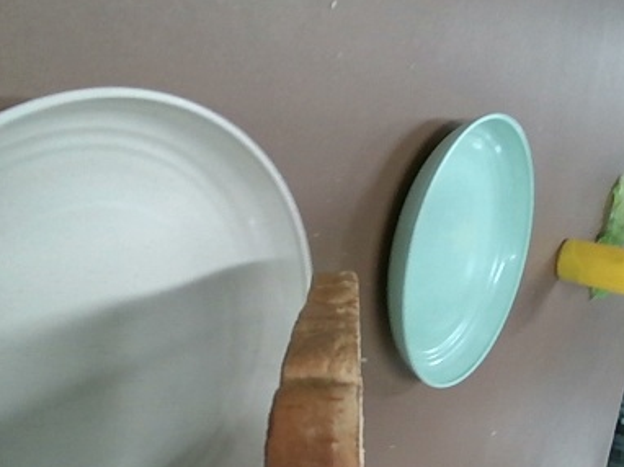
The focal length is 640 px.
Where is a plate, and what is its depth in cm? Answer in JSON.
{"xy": [463, 226], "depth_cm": 48.5}
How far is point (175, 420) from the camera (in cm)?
27.3
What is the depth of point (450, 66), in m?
0.421
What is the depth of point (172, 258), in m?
0.256
